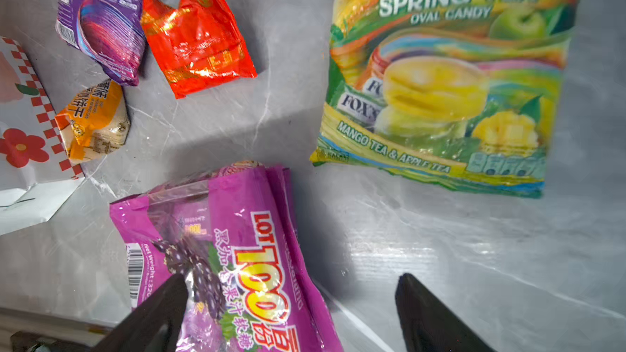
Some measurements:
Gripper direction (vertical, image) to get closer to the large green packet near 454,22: up.
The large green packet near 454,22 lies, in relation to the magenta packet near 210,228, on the right side of it in the image.
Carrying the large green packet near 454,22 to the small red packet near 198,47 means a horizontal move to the left in the frame.
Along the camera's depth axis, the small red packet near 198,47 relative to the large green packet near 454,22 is farther.
